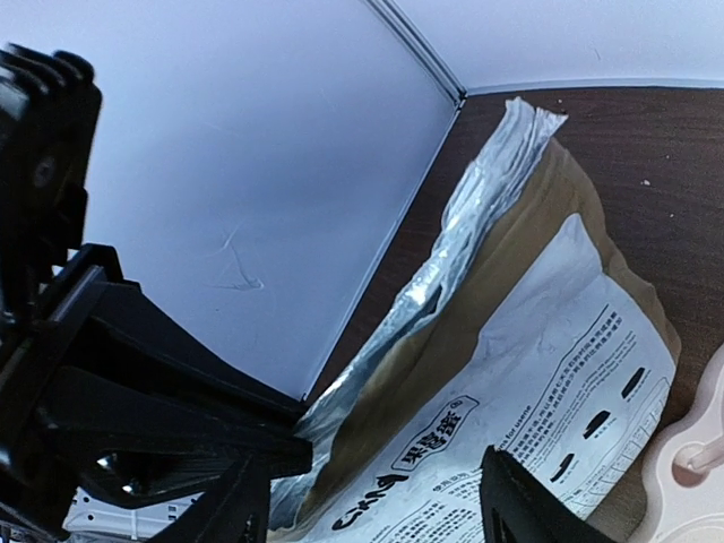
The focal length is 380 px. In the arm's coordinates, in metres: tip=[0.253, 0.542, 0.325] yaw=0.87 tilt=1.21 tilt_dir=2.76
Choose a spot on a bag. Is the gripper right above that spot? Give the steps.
Bag: at (524, 344)
Where the gripper would land: (589, 486)
Offset right in the image ≈ 0.034 m, ignoring height (the point only appears left of the landing spot because of the viewpoint)
Offset up in the image ≈ 0.045 m
Image right, in the arm's axes = (cos(yaw), sin(yaw)) = (cos(0.87), sin(0.87)) = (0.645, 0.764)
Image up, in the arm's axes = (-sin(yaw), cos(yaw)) = (-0.764, 0.645)
Move = offset right * image right + offset up * image up = 0.034 * (0.645, 0.764) + 0.045 * (-0.764, 0.645) = (-0.012, 0.055) m
New position = tip + move = (0.253, 0.542) + (-0.012, 0.055) = (0.241, 0.597) m
Length of the move = sqrt((-0.012)^2 + 0.055^2) = 0.056 m
Lined up (within 0.02 m)? 0.056 >= 0.02, so no
